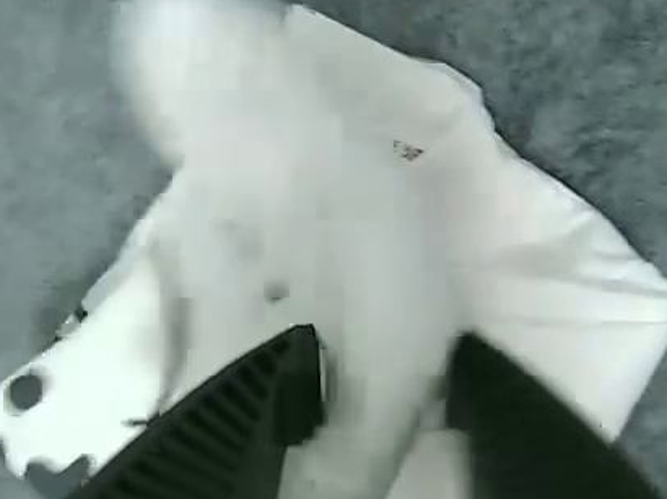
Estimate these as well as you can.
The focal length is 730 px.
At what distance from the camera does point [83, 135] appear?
234 millimeters

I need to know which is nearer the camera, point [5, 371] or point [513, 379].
Point [513, 379]

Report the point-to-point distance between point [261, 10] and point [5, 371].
136 millimeters

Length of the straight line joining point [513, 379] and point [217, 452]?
48 millimeters

